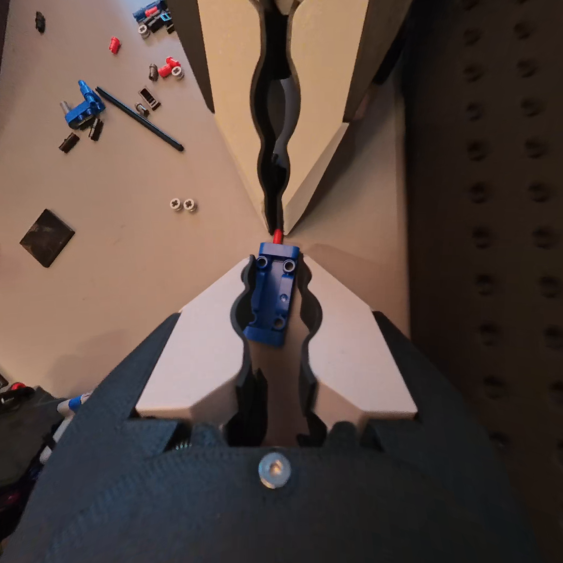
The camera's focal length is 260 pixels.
Q1. If I'm looking through this camera, how far away is the black axle at 139,118?
A) 38 cm B) 5 cm C) 9 cm D) 19 cm
A1. D

Q2. between the surface at 253,263 and the table at 127,279 which is further from camera
A) the surface at 253,263 B) the table at 127,279
A2. B

Q3. Guess how far the black tile at 47,237 is from the lens.
A) 10 cm B) 19 cm C) 33 cm D) 60 cm
A3. B

Q4. How far away does the surface at 114,155 sit from the point where this was shot?
A) 19 cm B) 38 cm
A4. A

